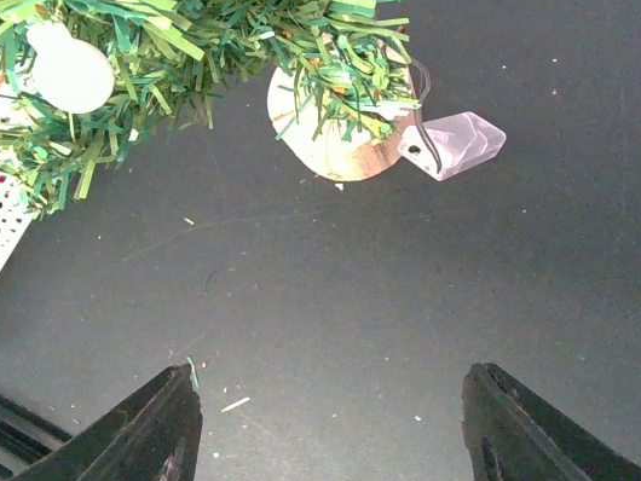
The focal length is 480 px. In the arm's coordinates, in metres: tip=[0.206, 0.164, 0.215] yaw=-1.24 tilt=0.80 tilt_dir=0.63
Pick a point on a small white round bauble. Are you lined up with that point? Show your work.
Small white round bauble: pixel (74, 77)
Going straight down, the gripper lands at: (430, 377)
Error right in the picture ≈ -0.047 m
Error up in the picture ≈ 0.063 m
Picture right, in the arm's axes = (cos(yaw), sin(yaw)) = (cos(-1.24), sin(-1.24)) = (0.325, -0.946)
Picture up, in the arm's axes = (-sin(yaw), cos(yaw)) = (0.946, 0.325)
Move = error right × picture right + error up × picture up = -0.047 × (0.325, -0.946) + 0.063 × (0.946, 0.325) = (0.044, 0.065) m
New position = tip + move = (0.206, 0.164) + (0.044, 0.065) = (0.250, 0.229) m
Distance to move = √(0.044² + 0.065²) = 0.078 m
Lined up (within 0.02 m)? 0.078 ≥ 0.02, so no
